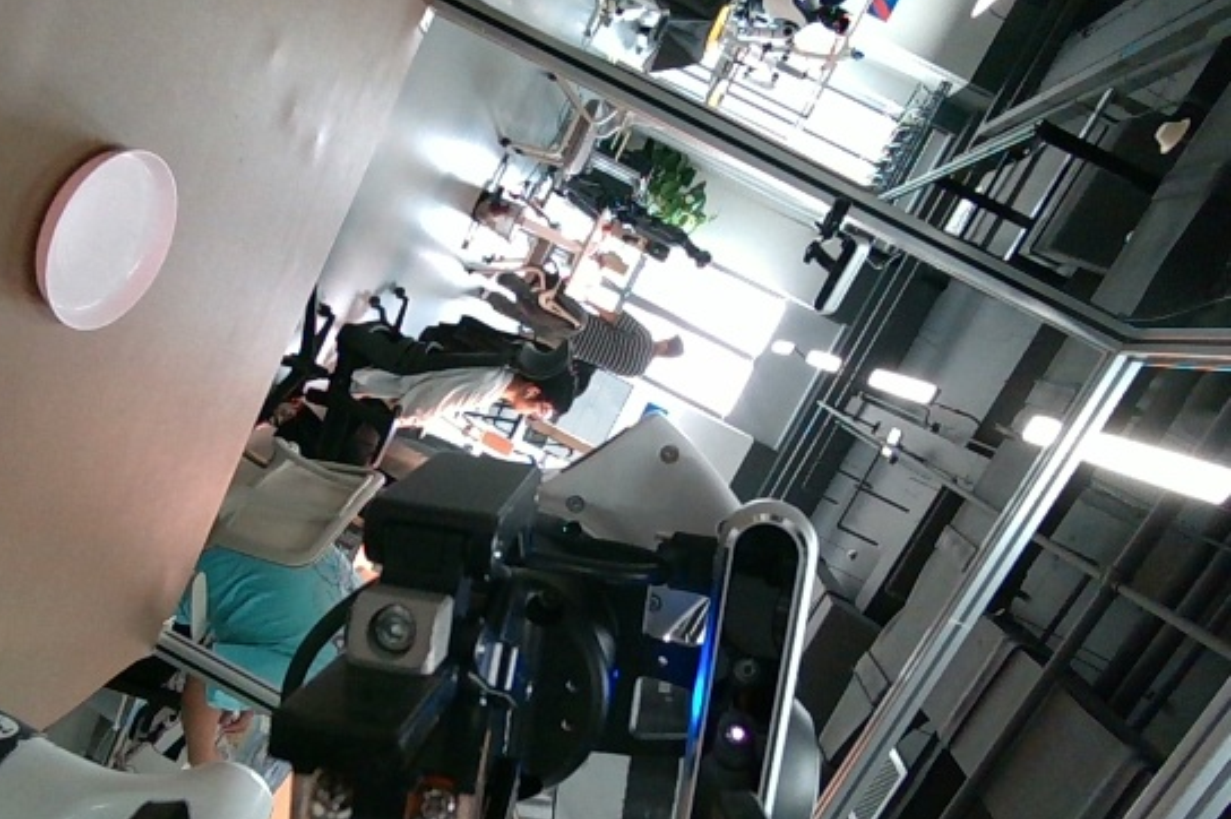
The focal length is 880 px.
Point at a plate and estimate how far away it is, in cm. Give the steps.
Position in the image: (107, 234)
Edges: (62, 322), (147, 152)
Size in the image = sqrt((147 - 62)^2 + (322 - 152)^2) = 190 px
Physical size: about 18.3 cm
Depth = focal length * physical size / size in the image = 880 * 18.3 / 190 = 84.8 cm
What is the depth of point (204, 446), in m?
1.37
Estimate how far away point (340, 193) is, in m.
1.38
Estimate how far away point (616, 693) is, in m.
0.27
